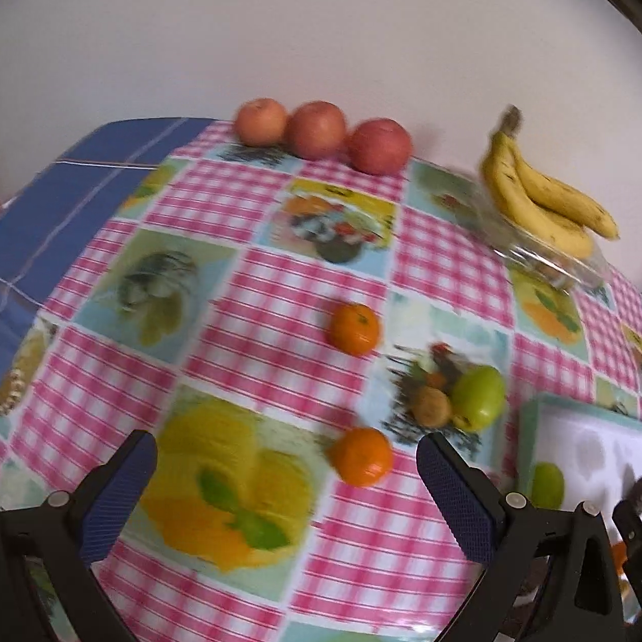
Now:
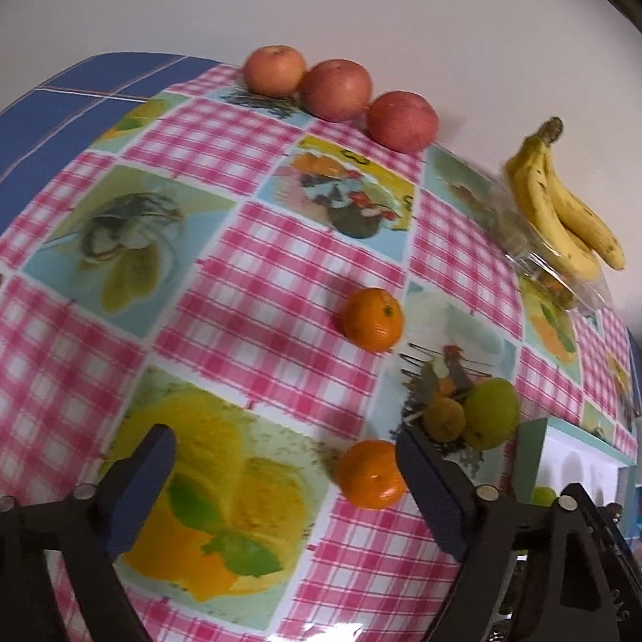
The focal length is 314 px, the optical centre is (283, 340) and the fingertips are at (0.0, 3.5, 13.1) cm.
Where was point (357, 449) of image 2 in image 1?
[344, 434]
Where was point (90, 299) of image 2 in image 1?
[131, 338]
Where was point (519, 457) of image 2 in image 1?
[521, 439]
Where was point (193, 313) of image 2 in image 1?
[210, 341]
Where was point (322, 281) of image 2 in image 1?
[312, 304]
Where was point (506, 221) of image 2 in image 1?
[485, 219]
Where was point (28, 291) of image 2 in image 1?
[80, 337]
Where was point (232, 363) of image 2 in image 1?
[243, 377]
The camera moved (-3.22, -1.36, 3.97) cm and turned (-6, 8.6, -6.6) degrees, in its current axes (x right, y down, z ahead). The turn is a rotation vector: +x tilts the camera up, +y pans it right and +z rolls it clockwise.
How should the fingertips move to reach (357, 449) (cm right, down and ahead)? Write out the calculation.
Same point in image 1: (344, 434)
Lens distortion: small
Corrected for the turn = (344, 434) rotated by (6, -8.6, 6.6) degrees = (286, 401)
Parallax in x = 286 - 357 = -71 px
Pixels from centre = 286 - 283 = 3 px
Depth = (focal length * move right - pixels from centre * move ahead) / parallax = (314 * (-3.22) - 3 * 3.97) / (-71) = (-1011.08 - 11.91) / (-71) = -1022.99 / (-71) = 14.4 cm
Right of the camera ≈ 3.6 cm
Down from the camera ≈ 5.3 cm
Offset = (right, down, depth) - fingertips = (3.6, 5.3, 14.4) - (0.0, 3.5, 13.1) = (3.6, 1.8, 1.3) cm
Is that point where the fingertips would close? no
